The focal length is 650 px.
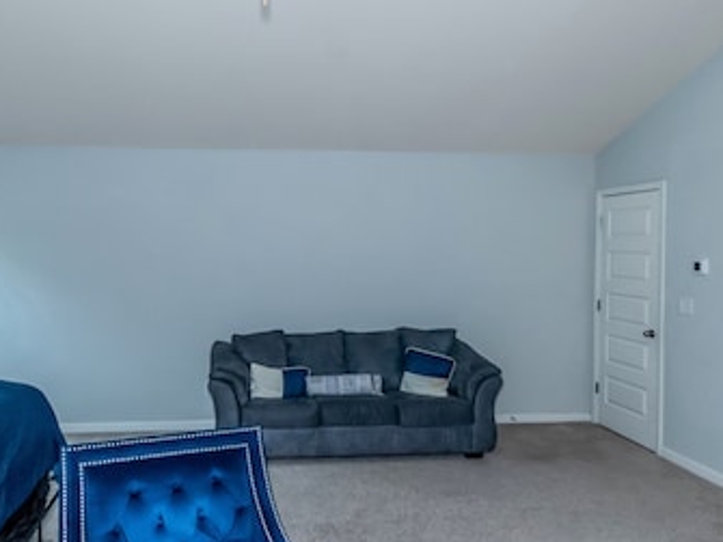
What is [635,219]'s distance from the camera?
5.57 meters

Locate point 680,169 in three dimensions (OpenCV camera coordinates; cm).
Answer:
(230, -74, 502)

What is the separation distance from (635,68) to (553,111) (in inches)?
27.1

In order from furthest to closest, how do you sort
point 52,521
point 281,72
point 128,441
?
point 281,72
point 52,521
point 128,441

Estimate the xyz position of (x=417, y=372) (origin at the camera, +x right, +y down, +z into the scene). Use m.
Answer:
(0.43, 0.81, 5.31)

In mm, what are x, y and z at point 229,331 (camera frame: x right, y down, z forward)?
(-1164, 526, 5620)

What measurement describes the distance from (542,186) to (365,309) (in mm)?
1949

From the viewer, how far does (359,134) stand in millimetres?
5454

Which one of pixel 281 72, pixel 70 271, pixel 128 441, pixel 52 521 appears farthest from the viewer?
pixel 70 271

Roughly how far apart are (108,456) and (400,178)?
424 centimetres

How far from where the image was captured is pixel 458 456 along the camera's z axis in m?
5.07

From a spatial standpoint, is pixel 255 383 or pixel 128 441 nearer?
pixel 128 441

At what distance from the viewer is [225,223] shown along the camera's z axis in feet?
18.3

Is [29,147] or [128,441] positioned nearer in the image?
[128,441]

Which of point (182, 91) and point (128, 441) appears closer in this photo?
point (128, 441)

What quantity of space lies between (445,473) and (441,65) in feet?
9.32

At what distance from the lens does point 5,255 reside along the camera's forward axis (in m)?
5.22

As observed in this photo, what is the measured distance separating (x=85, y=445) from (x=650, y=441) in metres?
4.62

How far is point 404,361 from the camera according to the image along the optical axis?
547 cm

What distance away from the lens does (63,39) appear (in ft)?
13.0

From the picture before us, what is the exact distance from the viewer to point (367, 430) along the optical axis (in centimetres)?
485

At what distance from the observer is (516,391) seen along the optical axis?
20.0ft

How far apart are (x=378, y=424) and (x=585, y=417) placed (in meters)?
2.30
